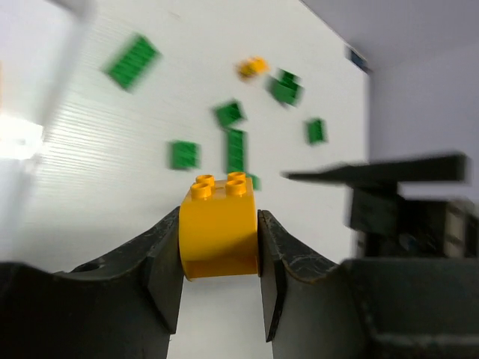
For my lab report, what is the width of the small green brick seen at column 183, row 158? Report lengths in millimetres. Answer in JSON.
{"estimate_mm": 33}
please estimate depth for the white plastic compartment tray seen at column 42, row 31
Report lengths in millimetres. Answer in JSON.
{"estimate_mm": 270}
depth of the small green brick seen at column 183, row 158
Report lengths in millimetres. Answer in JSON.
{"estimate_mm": 356}
